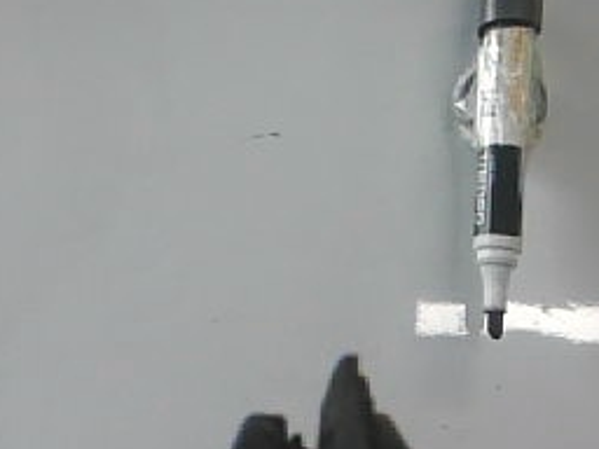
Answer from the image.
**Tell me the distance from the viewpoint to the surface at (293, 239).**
368 millimeters

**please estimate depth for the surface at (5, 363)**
366 millimeters

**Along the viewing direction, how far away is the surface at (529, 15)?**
351 millimeters

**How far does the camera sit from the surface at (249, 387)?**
361 millimeters

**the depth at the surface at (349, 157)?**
372 millimeters

